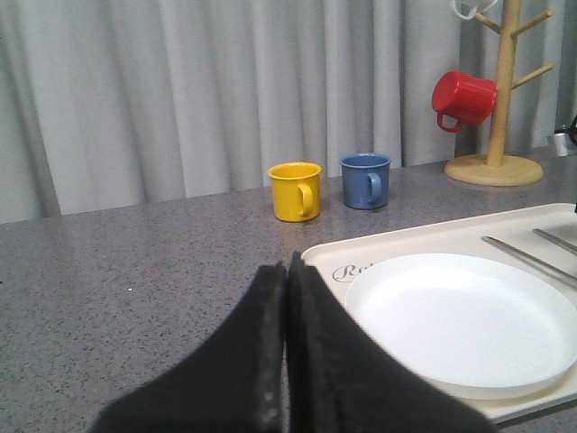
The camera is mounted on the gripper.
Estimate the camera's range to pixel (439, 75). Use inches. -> 32.0 inches, roughly.
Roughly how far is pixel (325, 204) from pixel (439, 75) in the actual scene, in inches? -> The distance is about 13.4 inches.
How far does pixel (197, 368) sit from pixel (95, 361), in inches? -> Somewhere around 14.3 inches.
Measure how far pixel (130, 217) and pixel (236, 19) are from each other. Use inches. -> Just about 14.2 inches.
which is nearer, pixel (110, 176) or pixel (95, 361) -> Pixel (95, 361) sits closer.
